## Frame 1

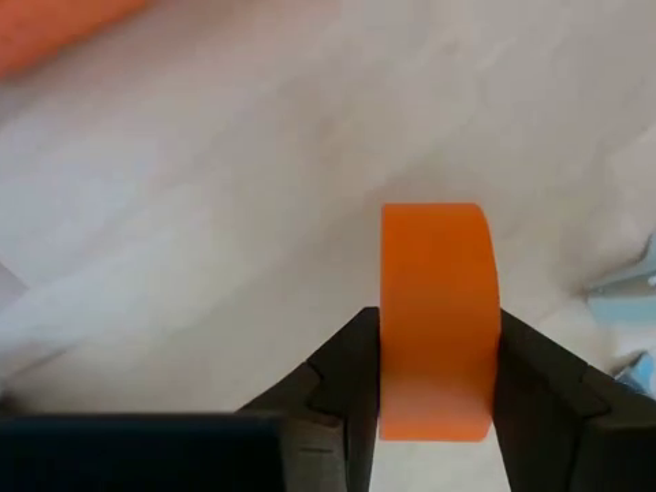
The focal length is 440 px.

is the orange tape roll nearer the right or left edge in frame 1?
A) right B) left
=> A)
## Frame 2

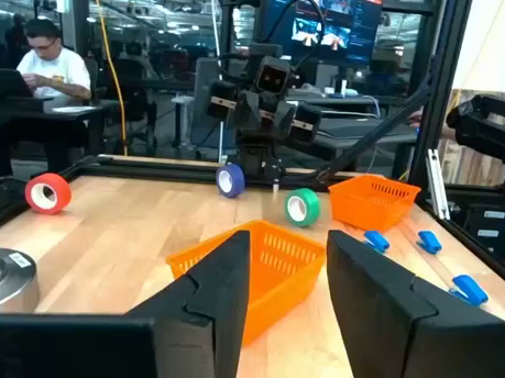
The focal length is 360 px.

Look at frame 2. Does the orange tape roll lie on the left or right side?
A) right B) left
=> B)
